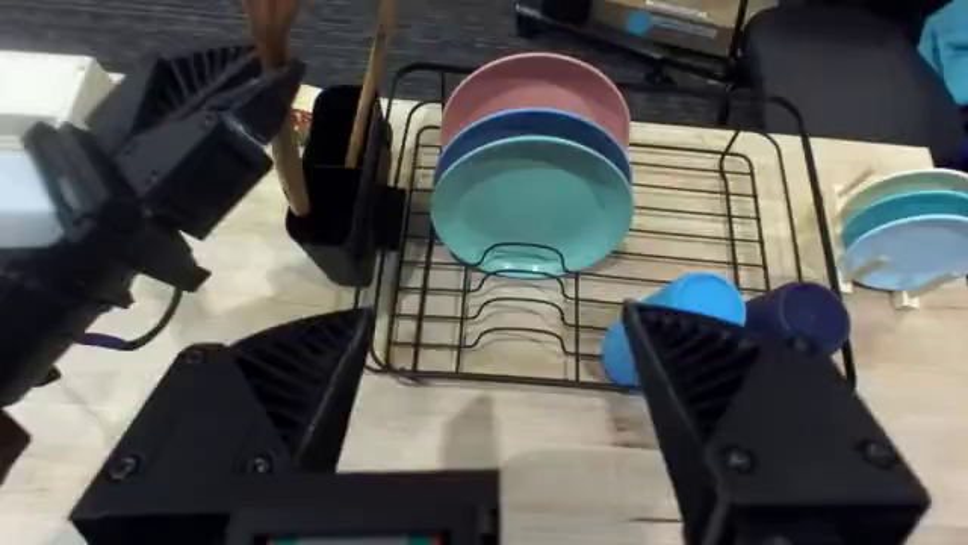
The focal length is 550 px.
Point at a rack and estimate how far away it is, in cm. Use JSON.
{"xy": [757, 199], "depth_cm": 59.2}
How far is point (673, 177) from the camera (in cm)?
60.7
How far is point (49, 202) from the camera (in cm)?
23.5
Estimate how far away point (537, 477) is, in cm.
48.0
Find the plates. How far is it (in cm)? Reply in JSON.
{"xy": [530, 158], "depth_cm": 45.5}
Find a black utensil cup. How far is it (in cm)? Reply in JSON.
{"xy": [341, 205], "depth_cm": 50.5}
